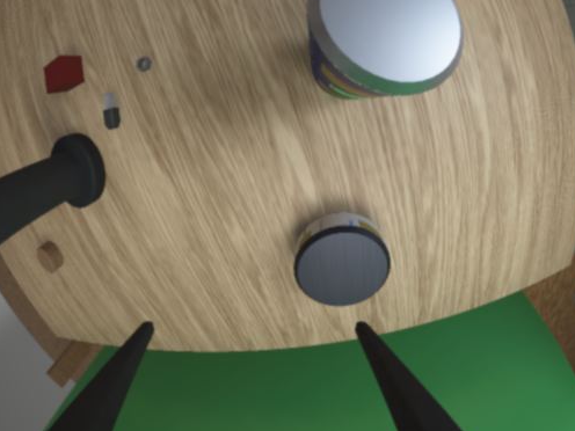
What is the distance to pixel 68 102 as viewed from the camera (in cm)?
20.2

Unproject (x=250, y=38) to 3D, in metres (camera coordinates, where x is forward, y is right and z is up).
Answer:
(0.174, -0.025, 0.142)

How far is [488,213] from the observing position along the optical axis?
0.21 metres

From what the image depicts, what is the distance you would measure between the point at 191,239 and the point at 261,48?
0.20 m

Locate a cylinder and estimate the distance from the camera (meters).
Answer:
[50,256], 0.279 meters

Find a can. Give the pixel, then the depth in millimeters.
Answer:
[341,260], 207 millimeters

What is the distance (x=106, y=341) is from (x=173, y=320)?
24.1 cm

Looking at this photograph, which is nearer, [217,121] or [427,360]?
[217,121]

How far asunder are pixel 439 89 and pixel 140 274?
1.246ft

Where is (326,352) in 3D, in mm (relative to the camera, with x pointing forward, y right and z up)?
(446, 80, -259)

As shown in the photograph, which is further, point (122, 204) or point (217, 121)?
point (122, 204)

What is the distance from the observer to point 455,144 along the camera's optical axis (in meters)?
0.19

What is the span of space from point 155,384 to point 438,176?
64.8 cm

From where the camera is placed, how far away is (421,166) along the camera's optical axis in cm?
20.3

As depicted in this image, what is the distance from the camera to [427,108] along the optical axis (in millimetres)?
182

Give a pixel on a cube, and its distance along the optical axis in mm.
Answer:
(64, 73), 162 mm

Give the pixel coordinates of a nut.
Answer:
[140, 64]

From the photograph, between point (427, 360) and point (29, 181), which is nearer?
point (29, 181)

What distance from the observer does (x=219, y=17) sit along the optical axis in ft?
0.55

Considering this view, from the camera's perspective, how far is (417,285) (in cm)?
25.2

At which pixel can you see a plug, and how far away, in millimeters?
(111, 111), 194 millimeters

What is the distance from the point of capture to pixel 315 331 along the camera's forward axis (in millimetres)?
294
